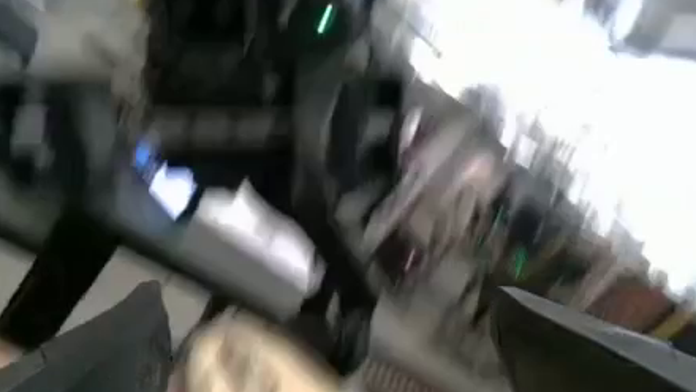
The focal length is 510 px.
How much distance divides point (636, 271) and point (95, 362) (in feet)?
14.143

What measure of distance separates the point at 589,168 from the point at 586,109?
425 mm

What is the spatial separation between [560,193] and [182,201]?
367.0 centimetres

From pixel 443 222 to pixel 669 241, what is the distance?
60.57 inches

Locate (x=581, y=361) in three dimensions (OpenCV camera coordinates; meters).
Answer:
(0.037, 0.026, 0.084)

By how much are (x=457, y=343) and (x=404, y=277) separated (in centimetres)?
69.2

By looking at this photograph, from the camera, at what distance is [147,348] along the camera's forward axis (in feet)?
0.279

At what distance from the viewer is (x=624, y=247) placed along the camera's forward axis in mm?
3888

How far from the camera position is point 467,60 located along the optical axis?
3776 millimetres

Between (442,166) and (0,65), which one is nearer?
(0,65)

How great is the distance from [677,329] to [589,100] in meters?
1.659

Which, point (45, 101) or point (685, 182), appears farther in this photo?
point (685, 182)

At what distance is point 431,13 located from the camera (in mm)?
3672

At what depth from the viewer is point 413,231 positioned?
422.3 cm

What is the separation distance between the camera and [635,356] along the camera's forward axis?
0.248 feet

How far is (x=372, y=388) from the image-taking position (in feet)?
9.408

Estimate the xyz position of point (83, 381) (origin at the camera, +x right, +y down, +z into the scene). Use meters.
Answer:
(-0.035, 0.025, 0.063)

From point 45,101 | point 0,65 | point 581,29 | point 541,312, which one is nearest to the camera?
point 541,312

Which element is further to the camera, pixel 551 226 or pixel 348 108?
pixel 551 226

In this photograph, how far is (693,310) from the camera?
3.601 metres

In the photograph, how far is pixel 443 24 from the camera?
367.6cm

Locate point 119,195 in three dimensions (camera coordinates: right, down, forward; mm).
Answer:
(-339, -2, 725)

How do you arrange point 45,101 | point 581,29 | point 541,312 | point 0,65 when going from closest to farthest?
point 541,312
point 45,101
point 0,65
point 581,29
